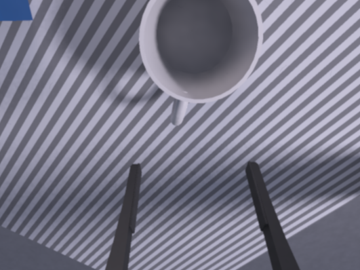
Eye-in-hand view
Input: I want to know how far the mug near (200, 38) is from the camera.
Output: 23.1 cm
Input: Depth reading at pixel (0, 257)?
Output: 184.7 cm
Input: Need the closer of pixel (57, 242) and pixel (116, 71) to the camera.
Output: pixel (116, 71)
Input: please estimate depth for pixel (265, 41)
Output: 23.5 cm
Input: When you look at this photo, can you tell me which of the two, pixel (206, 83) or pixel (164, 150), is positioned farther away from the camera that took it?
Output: pixel (164, 150)
